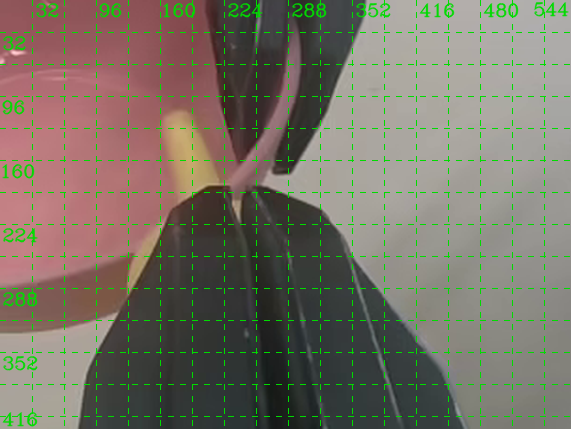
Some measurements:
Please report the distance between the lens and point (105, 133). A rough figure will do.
19 centimetres
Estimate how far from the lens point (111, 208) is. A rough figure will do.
18 centimetres
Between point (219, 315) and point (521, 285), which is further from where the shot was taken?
point (521, 285)
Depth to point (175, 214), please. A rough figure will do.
8 centimetres
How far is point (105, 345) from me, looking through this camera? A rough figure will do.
7 centimetres
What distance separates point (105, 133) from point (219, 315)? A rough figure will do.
14 centimetres
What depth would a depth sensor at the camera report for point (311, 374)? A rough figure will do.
6 centimetres
